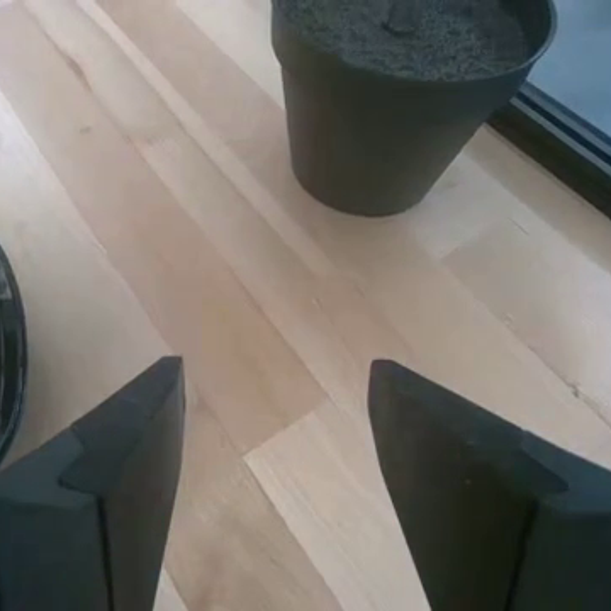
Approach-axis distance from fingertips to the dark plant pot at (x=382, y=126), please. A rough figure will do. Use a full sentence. The axial distance from the jaws to the dark plant pot at (x=382, y=126) is 0.15 m.
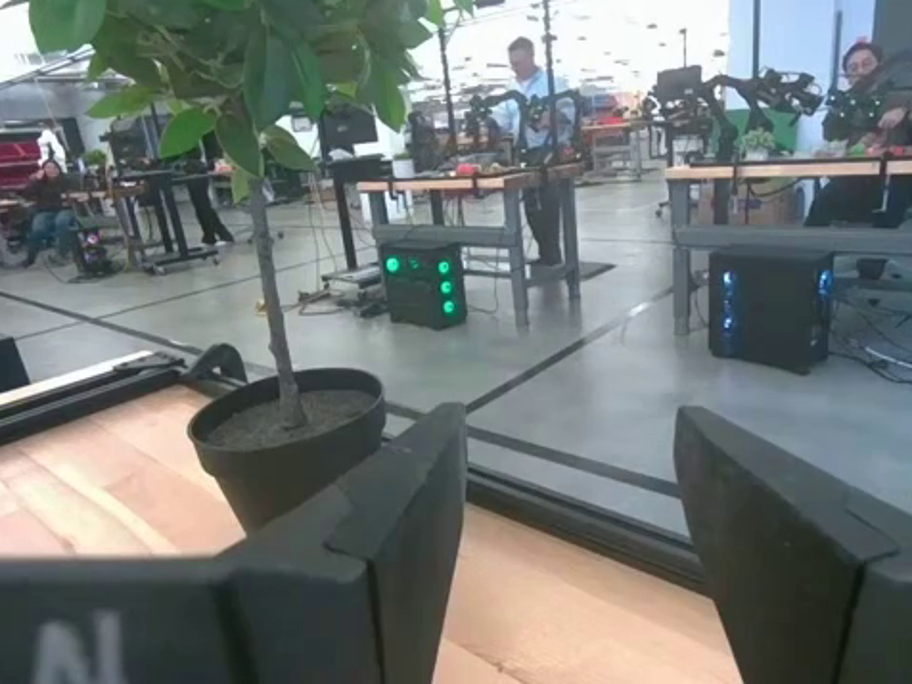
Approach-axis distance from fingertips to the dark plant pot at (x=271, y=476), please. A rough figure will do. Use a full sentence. The axial distance from the jaws to the dark plant pot at (x=271, y=476) is 0.19 m.
